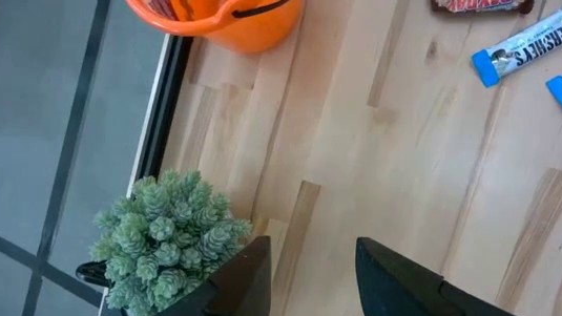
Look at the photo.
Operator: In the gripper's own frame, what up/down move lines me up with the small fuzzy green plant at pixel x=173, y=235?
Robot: Shift 8.1 cm down.
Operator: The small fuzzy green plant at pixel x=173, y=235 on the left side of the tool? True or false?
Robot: True.
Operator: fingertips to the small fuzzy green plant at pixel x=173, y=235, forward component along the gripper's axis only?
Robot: 16.9 cm or so.
